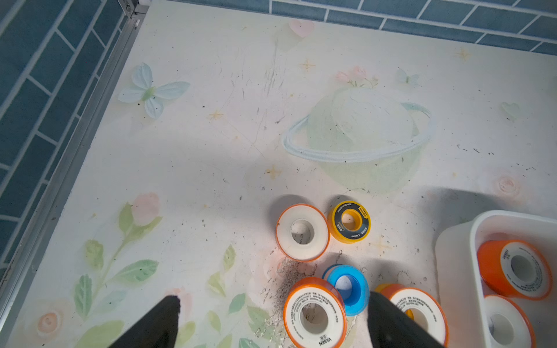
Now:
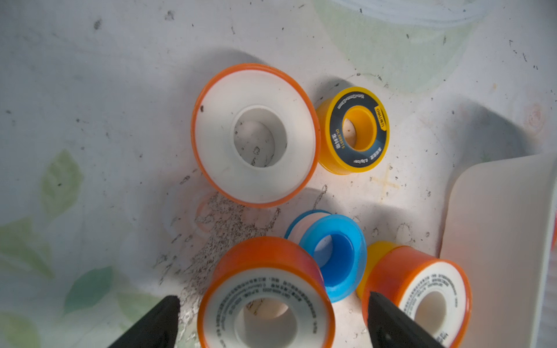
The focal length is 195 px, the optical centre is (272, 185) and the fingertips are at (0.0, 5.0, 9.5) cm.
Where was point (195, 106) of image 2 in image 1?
[276, 223]
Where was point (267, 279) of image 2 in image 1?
[311, 293]
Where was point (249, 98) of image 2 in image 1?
[296, 216]
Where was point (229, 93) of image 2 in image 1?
[288, 216]
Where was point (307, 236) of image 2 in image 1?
[331, 276]
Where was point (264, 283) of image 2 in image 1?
[310, 295]
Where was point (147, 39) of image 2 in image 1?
[256, 199]
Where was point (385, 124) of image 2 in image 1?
[366, 215]
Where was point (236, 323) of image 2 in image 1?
[300, 317]
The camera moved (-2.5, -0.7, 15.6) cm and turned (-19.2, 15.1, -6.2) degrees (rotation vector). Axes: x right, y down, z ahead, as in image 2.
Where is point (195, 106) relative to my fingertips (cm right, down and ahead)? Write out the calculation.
Same point in image 1: (276, 223)
Lens distortion: small, but non-square pixels can throw off triangulation
Estimated depth ≈ 9.5 cm
Right of the camera ≈ -3.7 cm
Down from the camera ≈ -3.6 cm
From the fingertips = (right, down, depth) - fingertips = (-3.7, -3.6, 9.5) - (0.0, 5.0, 9.5) = (-3.7, -8.6, 0.0) cm
Between the fingers? no
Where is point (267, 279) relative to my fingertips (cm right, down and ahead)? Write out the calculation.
Same point in image 1: (311, 293)
Lens distortion: small, but non-square pixels can throw off triangulation
Estimated depth ≈ 9.5 cm
Right of the camera ≈ -0.2 cm
Down from the camera ≈ 4.2 cm
From the fingertips = (right, down, depth) - fingertips = (-0.2, 4.2, 9.5) - (0.0, 5.0, 9.5) = (-0.2, -0.8, 0.0) cm
Between the fingers? yes
